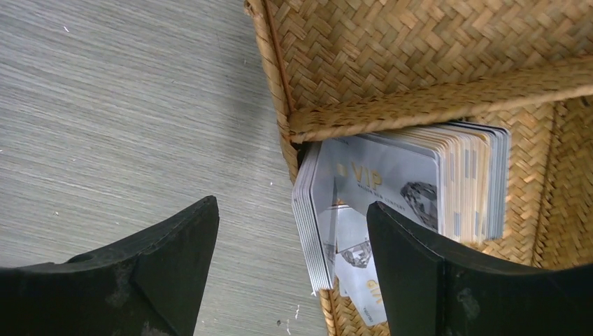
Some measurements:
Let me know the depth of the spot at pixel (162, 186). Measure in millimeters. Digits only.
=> 217
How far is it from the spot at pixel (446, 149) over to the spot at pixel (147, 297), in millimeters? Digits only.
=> 116
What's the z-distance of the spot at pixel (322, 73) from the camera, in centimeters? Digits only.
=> 18.7
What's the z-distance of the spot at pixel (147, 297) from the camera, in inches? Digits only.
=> 3.1
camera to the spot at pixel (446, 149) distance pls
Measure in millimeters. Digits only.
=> 122
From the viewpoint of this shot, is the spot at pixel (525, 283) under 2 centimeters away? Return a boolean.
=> false
